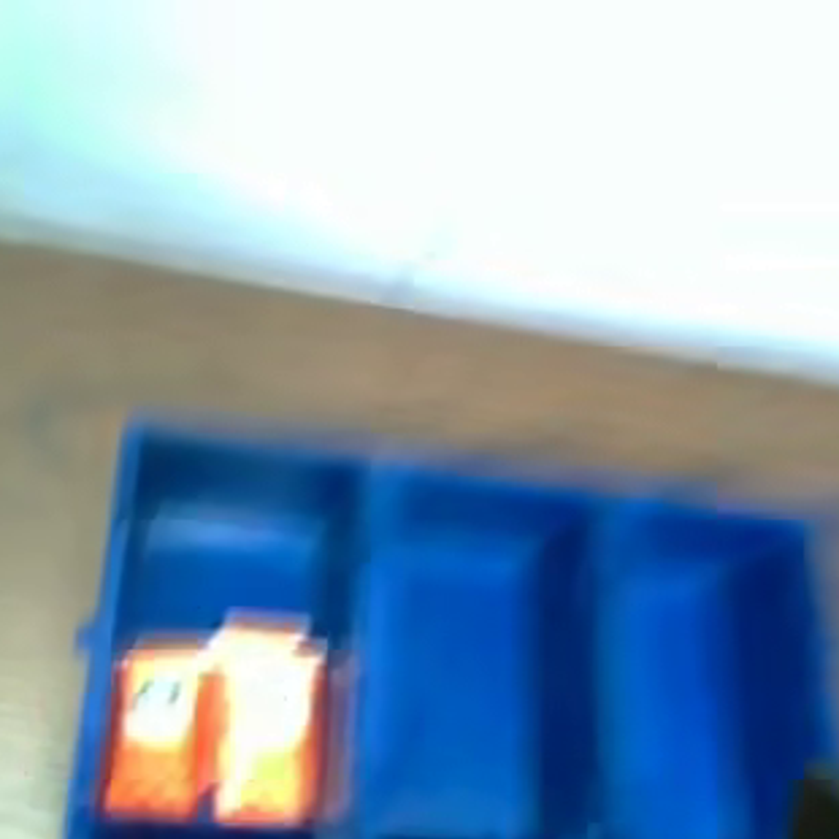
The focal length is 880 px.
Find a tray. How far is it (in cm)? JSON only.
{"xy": [710, 680], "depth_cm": 42.4}
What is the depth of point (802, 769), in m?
0.362
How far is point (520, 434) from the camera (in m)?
0.461
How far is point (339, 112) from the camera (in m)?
0.342
